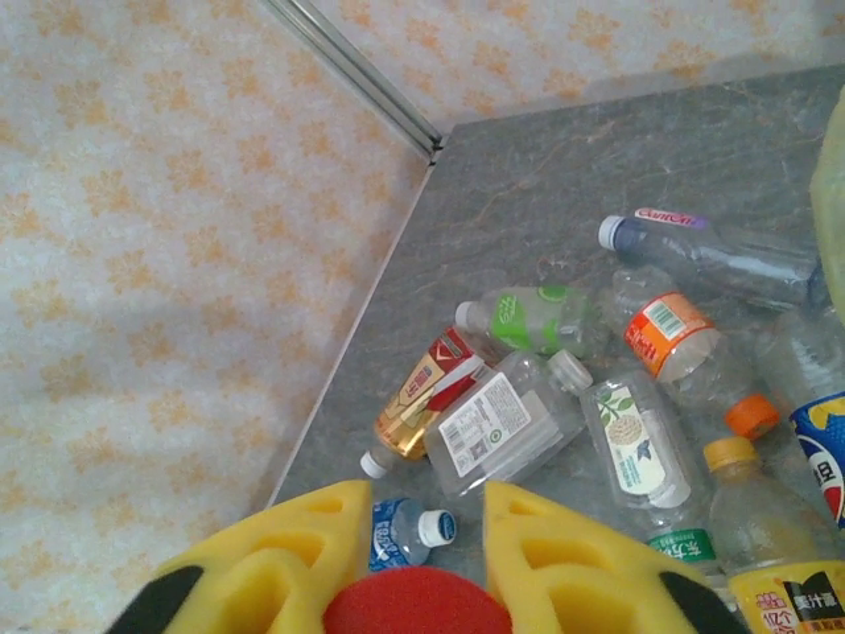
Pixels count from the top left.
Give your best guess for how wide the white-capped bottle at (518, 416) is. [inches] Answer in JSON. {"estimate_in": 3.5}
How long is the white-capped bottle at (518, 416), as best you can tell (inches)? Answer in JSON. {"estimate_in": 6.5}
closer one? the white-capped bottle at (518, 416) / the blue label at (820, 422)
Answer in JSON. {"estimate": "blue label"}
